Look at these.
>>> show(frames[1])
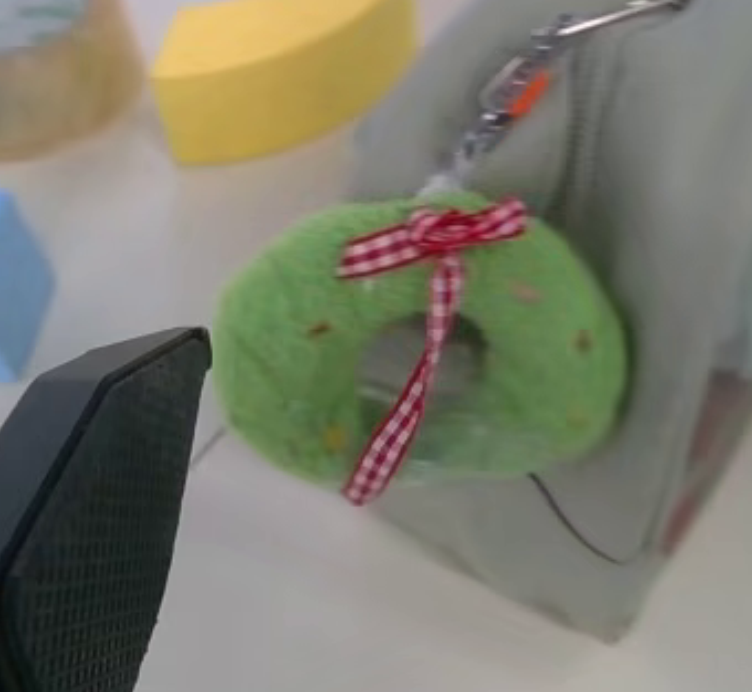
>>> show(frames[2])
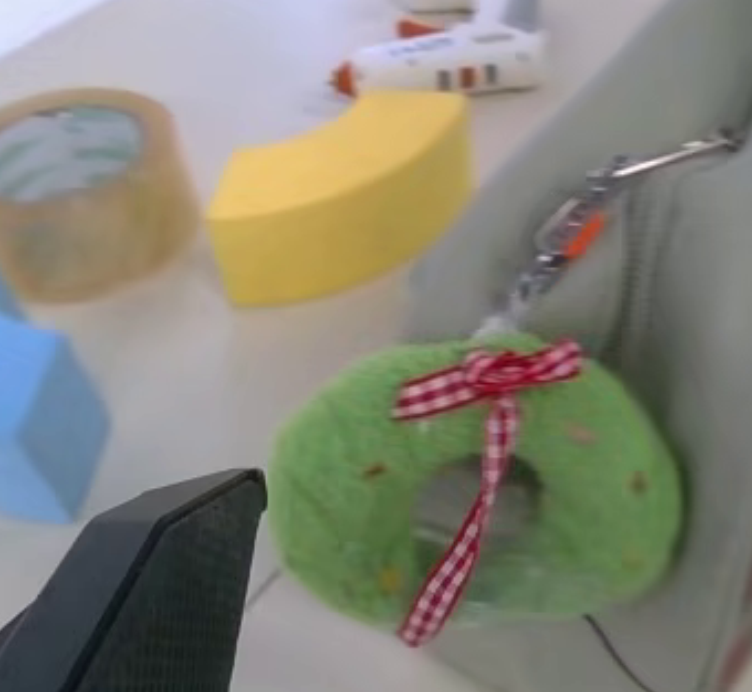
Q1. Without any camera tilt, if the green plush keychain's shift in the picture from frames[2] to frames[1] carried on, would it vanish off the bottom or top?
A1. top

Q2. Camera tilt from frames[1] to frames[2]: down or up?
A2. up

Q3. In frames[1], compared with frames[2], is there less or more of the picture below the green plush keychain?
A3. more

